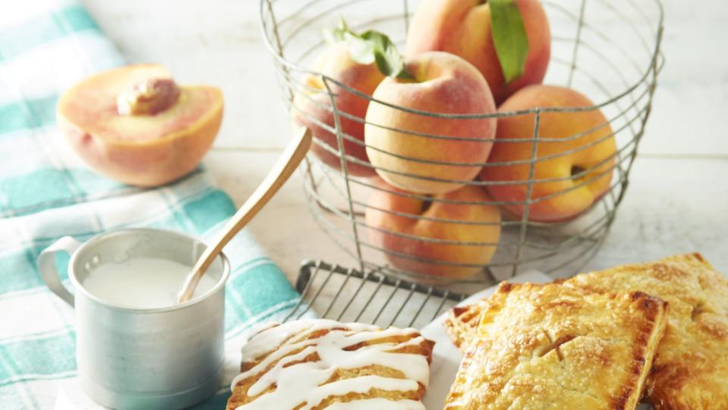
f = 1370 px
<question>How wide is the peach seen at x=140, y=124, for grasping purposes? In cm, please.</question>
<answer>6.8</answer>
